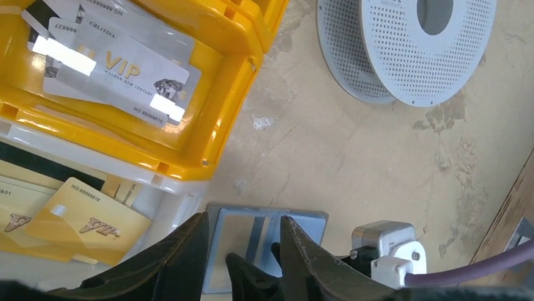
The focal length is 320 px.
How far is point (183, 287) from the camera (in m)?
0.095
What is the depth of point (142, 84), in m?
0.254
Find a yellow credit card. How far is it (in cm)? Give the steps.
Pixel: (83, 222)
Edges: (46, 203), (129, 249)
Apparent size = sqrt((129 - 46)**2 + (249 - 203)**2) = 95 px
Physical size ~ 8.2 cm
Depth = focal length * physical size / apparent size = 320 * 8.2 / 95 = 27.6 cm
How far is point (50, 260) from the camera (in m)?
0.253
